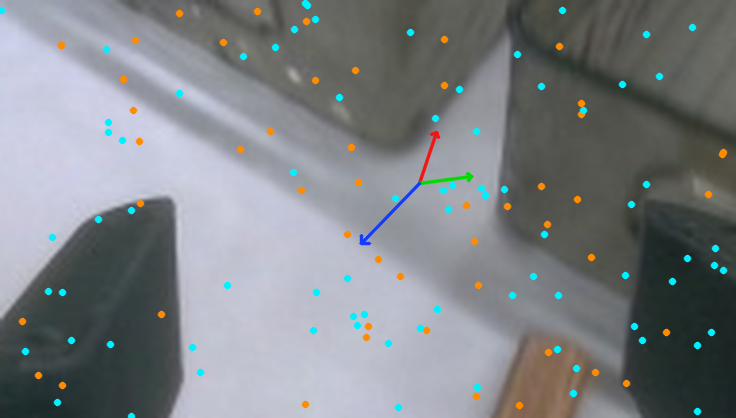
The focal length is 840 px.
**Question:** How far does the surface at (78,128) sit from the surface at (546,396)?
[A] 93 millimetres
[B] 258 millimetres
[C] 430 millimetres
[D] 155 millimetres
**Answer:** D

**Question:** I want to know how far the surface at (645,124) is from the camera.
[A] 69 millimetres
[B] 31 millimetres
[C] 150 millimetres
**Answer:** C

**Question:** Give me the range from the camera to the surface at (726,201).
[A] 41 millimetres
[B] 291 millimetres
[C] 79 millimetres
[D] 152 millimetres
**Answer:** D

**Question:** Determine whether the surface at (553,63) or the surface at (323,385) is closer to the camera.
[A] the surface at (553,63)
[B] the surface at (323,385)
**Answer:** A

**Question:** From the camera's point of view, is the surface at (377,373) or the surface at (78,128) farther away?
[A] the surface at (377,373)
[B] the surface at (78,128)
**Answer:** B

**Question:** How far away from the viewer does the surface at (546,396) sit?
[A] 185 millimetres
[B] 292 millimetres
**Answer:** A

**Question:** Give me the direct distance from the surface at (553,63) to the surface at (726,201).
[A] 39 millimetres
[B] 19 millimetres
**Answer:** A

